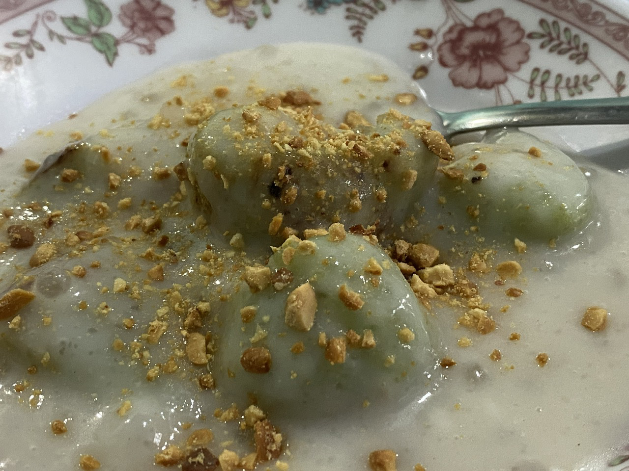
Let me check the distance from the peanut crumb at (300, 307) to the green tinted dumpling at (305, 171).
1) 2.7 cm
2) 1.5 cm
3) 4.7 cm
1

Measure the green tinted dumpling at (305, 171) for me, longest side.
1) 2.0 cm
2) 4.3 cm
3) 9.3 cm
2

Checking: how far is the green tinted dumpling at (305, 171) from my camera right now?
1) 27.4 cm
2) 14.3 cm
2

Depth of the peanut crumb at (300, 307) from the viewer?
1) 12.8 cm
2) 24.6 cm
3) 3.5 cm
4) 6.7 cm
1

